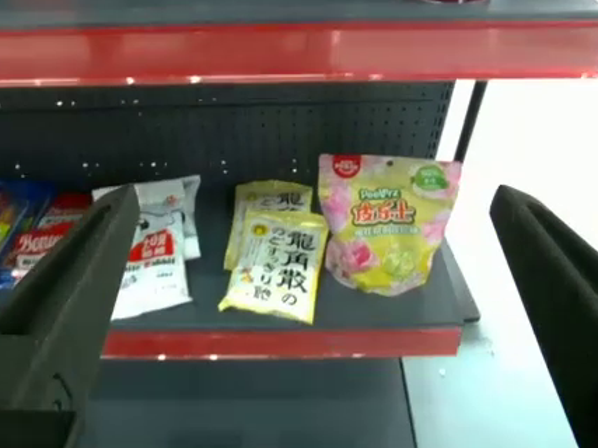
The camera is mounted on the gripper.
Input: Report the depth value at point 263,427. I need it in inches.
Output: 38
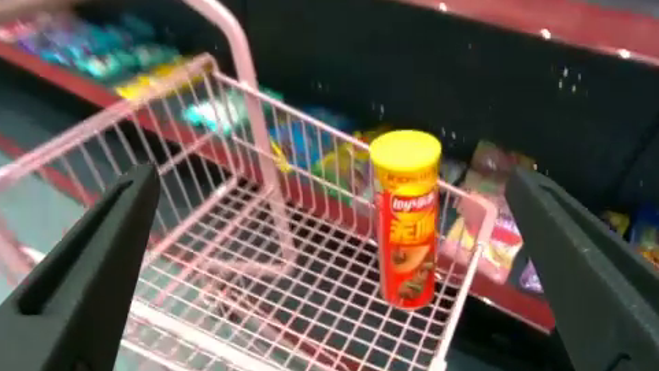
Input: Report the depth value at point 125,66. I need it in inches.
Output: 44
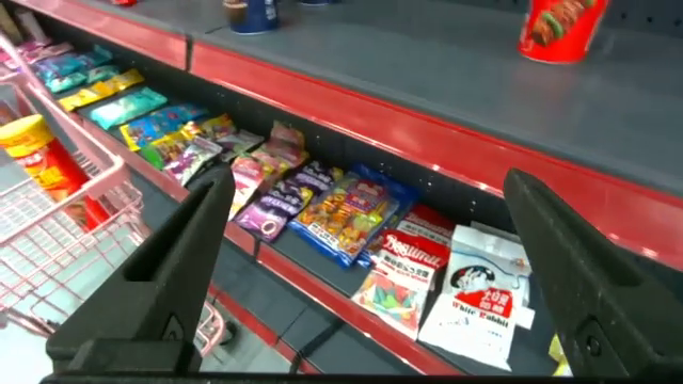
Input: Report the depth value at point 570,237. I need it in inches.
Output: 4
